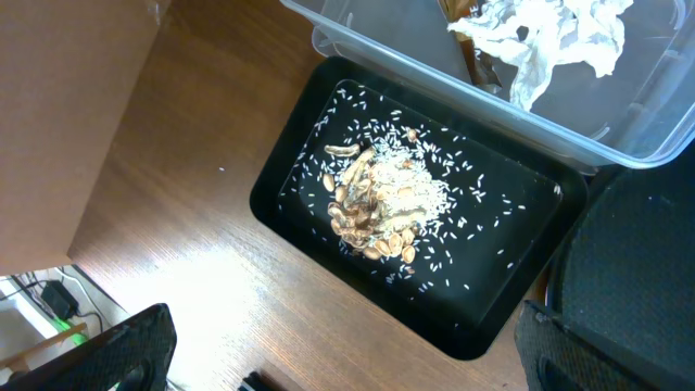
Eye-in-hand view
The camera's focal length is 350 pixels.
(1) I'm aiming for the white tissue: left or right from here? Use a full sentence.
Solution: To center on the white tissue, the arm must translate right.
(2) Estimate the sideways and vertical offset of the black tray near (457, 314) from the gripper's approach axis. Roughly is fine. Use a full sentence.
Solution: To line the gripper up with the black tray near (457, 314) in its own frame, it should move 11 centimeters right and 18 centimeters down.
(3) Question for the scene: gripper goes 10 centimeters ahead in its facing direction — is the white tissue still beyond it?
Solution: yes
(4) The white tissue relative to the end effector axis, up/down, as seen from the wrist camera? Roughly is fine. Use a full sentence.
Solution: According to the wrist camera, the white tissue sits relative to the claw's center line at 7 centimeters up.
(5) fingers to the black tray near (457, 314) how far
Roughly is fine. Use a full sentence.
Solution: The black tray is located 28 centimeters from the end effector's fingertips.
